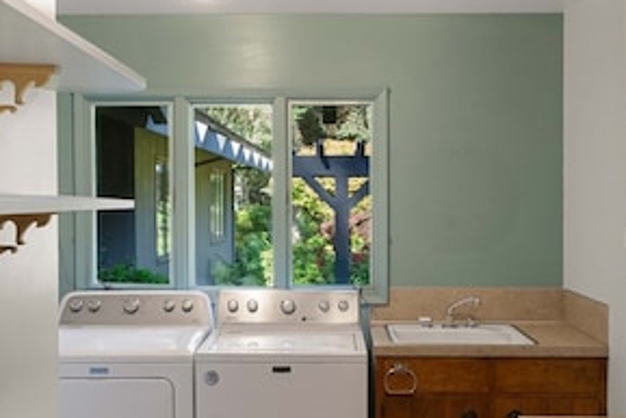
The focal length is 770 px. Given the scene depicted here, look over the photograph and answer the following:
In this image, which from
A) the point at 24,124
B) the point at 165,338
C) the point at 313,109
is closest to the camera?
the point at 24,124

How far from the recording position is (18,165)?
1.61 meters

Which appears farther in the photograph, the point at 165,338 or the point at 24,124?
the point at 165,338

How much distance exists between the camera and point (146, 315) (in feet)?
11.4

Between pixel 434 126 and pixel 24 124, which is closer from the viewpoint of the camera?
pixel 24 124

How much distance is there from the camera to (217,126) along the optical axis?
12.4ft

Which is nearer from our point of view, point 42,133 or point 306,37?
point 42,133

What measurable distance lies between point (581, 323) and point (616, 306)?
39 cm

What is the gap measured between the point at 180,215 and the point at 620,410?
82.4 inches

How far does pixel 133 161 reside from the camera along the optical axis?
148 inches

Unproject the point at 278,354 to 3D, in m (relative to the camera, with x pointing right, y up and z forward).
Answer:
(-0.14, -0.56, 2.96)

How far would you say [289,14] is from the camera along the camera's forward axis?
3.64m

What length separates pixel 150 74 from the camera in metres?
3.66

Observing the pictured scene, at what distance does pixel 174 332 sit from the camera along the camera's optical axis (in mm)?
3320

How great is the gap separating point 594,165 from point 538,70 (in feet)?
2.02

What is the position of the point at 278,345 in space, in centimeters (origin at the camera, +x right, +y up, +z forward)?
(-14, -55, 309)

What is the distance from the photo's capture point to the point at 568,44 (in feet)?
11.8

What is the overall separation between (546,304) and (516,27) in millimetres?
1316

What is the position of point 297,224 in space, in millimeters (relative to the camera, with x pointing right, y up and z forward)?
(-76, -75, 3745)

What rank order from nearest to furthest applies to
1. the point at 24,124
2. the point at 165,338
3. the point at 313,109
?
the point at 24,124 → the point at 165,338 → the point at 313,109

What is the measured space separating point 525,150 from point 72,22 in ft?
7.37

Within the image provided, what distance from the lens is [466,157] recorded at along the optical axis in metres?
3.68

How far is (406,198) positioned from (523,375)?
3.33ft
